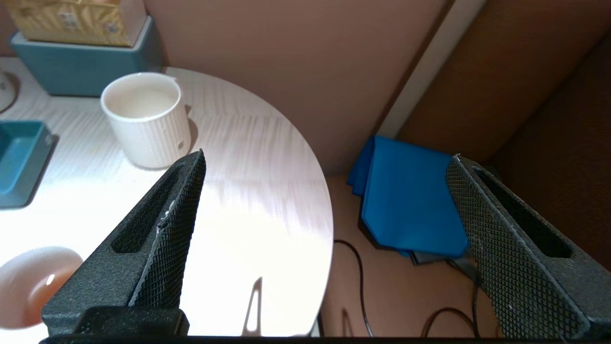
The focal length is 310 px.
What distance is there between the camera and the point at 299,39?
0.578 meters

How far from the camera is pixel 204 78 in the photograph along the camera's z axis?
1.816 feet

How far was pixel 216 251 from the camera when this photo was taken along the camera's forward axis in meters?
0.359

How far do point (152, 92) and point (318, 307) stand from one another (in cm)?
34.2

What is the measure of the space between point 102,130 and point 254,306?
0.341 m

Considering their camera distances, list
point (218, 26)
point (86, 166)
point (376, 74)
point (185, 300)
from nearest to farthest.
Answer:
point (185, 300) < point (86, 166) < point (218, 26) < point (376, 74)

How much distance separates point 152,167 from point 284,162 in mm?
180

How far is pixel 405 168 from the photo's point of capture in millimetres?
704

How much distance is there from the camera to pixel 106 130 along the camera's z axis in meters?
0.450

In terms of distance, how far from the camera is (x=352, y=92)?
0.696m

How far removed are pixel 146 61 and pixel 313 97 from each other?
34.8cm

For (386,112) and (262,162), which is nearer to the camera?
(262,162)

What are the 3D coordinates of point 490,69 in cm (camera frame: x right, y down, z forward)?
(36.6, -20.7, 59.9)

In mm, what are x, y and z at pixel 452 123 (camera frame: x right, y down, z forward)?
(346, -121, 717)

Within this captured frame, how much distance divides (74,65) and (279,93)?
36.5 centimetres

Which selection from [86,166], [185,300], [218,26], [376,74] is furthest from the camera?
[376,74]

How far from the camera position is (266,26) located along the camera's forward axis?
1.807 feet

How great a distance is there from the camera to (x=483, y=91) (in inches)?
25.27

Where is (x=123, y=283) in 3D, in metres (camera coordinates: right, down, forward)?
(-0.037, 0.022, 0.063)

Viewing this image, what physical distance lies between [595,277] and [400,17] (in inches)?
23.54

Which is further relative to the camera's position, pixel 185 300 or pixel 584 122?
pixel 584 122

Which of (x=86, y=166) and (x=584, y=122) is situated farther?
(x=584, y=122)

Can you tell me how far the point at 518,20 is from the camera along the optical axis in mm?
521
